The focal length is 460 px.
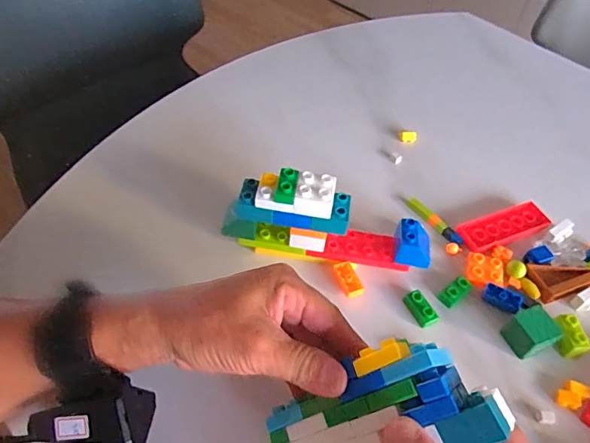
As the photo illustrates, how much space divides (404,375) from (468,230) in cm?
24.6

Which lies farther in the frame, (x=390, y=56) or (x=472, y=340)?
(x=390, y=56)

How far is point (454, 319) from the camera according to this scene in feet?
1.345

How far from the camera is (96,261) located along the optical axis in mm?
448

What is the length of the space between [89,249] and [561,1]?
107.3 cm

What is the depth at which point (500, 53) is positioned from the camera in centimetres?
69.1

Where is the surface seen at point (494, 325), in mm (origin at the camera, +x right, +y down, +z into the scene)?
(174, 91, 405)

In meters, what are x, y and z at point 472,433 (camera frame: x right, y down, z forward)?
(0.093, 0.110, 0.242)

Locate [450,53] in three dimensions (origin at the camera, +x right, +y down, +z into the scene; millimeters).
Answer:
(226, -243, 674)

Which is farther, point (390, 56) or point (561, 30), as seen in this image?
point (561, 30)

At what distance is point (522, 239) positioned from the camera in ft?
1.522

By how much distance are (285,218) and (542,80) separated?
501 mm

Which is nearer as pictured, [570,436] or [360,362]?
[360,362]

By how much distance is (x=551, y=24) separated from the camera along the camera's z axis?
3.358 feet

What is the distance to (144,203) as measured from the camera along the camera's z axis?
0.474 metres

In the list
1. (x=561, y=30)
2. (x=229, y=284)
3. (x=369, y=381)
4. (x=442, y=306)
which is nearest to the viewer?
(x=369, y=381)

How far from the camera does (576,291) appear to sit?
0.422 meters

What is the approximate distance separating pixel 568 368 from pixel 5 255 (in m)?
0.505

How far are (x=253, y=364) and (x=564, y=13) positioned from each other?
1.084m

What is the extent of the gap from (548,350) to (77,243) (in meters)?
0.438

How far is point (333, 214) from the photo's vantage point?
38.6cm

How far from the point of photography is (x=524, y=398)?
1.214ft

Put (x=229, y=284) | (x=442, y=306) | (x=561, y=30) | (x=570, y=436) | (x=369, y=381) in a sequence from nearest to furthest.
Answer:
1. (x=369, y=381)
2. (x=229, y=284)
3. (x=570, y=436)
4. (x=442, y=306)
5. (x=561, y=30)
